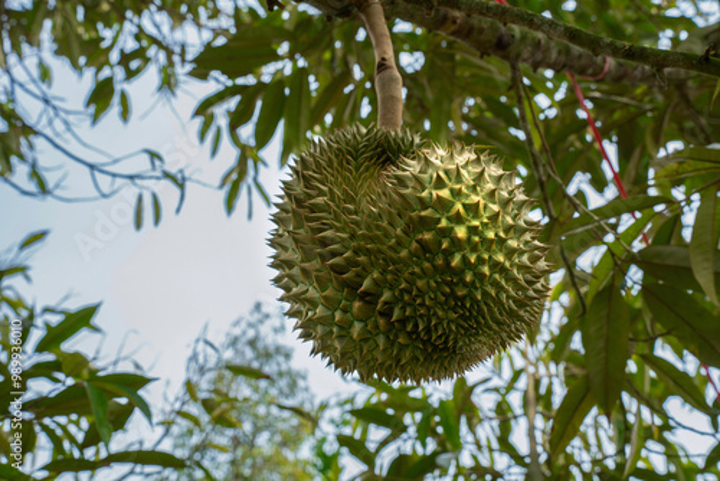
- Okay, the narrow green leaves seen at (606, 344) versus the durian fruit seen at (405, 255): which one's closer to the camera?
A. the narrow green leaves
B. the durian fruit
- B. the durian fruit
- Would you say the narrow green leaves seen at (606, 344) is wider than 3 centimetres?
A. No
B. Yes
- B. Yes
- What would you say the width of the durian fruit seen at (405, 255) is?
A. 9 centimetres
B. 19 centimetres
C. 41 centimetres
- B. 19 centimetres
